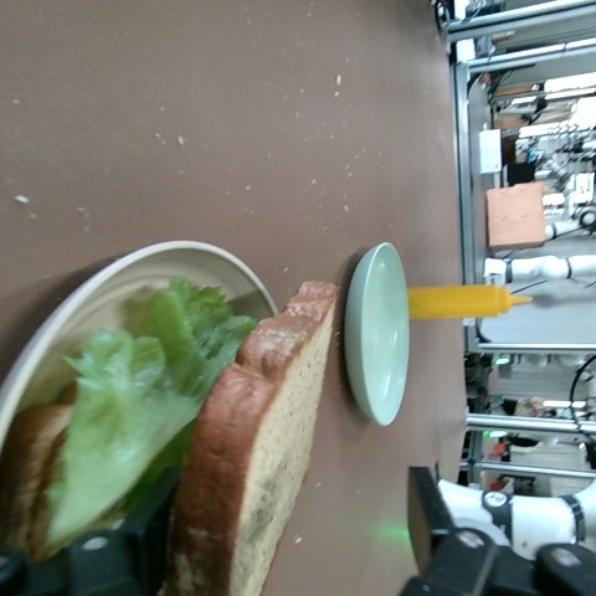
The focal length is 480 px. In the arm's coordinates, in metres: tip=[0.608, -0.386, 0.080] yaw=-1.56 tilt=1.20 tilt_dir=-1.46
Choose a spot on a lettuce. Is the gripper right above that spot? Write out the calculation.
Lettuce: pixel (133, 397)
Going straight down, the gripper lands at: (278, 482)
Offset right in the image ≈ -0.022 m
Offset up in the image ≈ 0.031 m
Image right, in the arm's axes = (cos(yaw), sin(yaw)) = (cos(-1.56), sin(-1.56)) = (0.011, -1.000)
Image up, in the arm's axes = (-sin(yaw), cos(yaw)) = (1.000, 0.011)
Move = offset right × image right + offset up × image up = -0.022 × (0.011, -1.000) + 0.031 × (1.000, 0.011) = (0.031, 0.022) m
Goal = tip + move = (0.608, -0.386) + (0.031, 0.022) = (0.639, -0.364) m
Distance to move = √(0.031² + 0.022²) = 0.038 m
Lined up (within 0.02 m)? 0.038 ≥ 0.02, so no
